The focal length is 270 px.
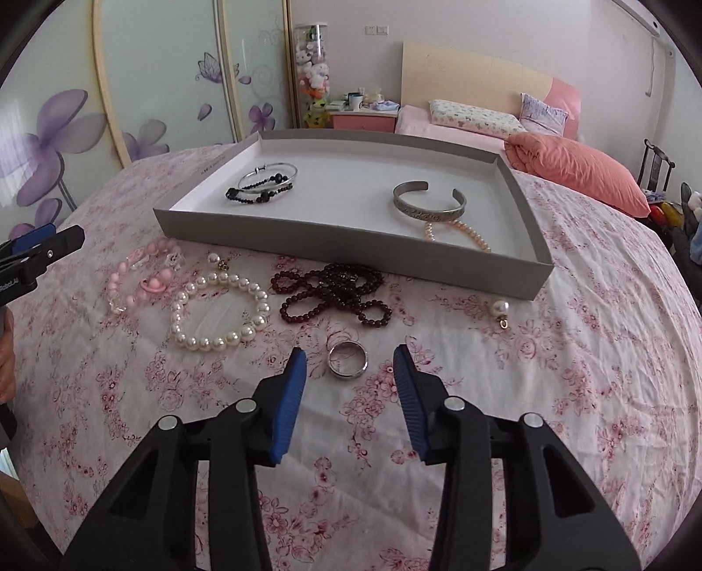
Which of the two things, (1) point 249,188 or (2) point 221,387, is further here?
(1) point 249,188

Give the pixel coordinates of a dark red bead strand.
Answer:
[338,290]

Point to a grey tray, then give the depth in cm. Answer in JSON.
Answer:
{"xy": [307, 240], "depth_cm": 17.6}

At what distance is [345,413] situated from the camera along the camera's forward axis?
12.2cm

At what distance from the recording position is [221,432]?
0.061 metres

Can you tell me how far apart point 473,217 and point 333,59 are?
7.197 feet

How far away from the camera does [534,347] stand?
13.9cm

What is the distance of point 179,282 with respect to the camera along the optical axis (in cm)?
18.3

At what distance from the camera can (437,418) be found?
0.234ft

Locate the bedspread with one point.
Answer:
(592,352)

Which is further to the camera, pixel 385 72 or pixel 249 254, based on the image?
pixel 385 72

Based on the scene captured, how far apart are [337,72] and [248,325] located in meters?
2.283

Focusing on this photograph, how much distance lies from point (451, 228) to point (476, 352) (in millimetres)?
113

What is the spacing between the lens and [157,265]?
0.196 m

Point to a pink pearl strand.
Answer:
(461, 235)

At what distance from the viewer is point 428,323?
156 mm

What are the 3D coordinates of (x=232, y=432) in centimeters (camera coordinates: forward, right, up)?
(6.2, -3.3, -4.1)

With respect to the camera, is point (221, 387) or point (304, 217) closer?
point (221, 387)

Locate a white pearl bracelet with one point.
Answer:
(220, 308)

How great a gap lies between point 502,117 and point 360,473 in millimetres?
2077

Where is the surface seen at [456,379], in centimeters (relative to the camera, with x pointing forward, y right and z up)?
(13.1, 5.7, -5.0)

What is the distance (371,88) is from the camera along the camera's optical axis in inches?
66.86

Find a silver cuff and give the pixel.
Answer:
[428,204]
